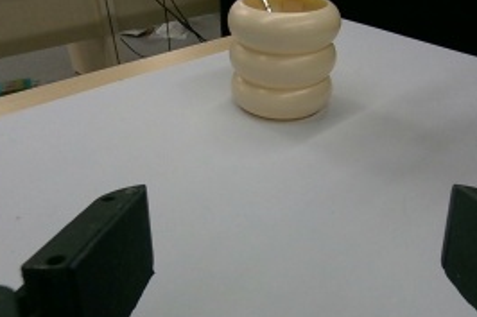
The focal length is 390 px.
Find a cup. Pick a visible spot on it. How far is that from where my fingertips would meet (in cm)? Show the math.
Where the fingertips would meet: pixel (300, 204), depth: about 11.4 cm
Cup: pixel (282, 47), depth: about 32.7 cm
Forward = object depth - fingertip depth = 32.7 - 11.4 = 21.3 cm
Right of the fingertips: about 0.3 cm
Down from the fingertips: about -11.8 cm
Distance = sqrt(forward^2 + right^2 + down^2) = sqrt(21.3^2 + 0.3^2 + (-11.8)^2) = 24.4 cm
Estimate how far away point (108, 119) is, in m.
0.372
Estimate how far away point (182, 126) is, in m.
0.363
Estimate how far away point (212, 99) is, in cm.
40.7
